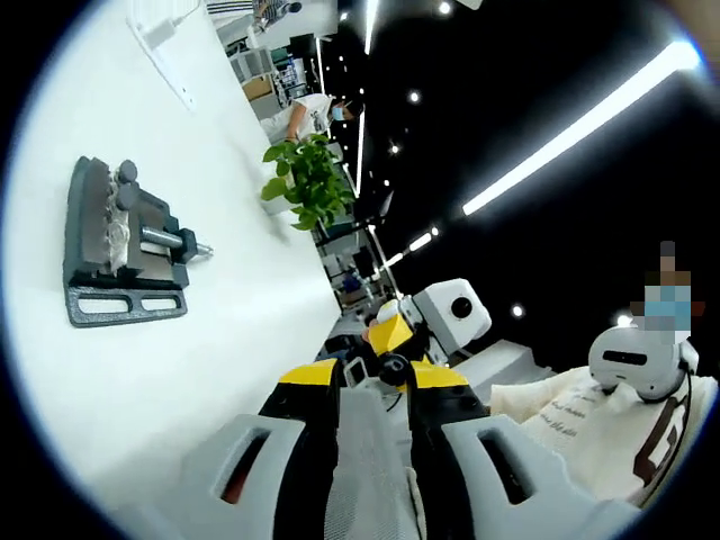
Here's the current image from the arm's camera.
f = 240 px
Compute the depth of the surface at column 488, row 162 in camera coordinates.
262.6 centimeters

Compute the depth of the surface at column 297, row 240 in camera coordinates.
118.1 centimeters

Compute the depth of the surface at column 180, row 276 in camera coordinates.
18.3 centimeters

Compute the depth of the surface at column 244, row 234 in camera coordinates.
47.3 centimeters

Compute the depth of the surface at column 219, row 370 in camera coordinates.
21.5 centimeters

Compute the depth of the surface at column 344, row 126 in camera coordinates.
536.5 centimeters

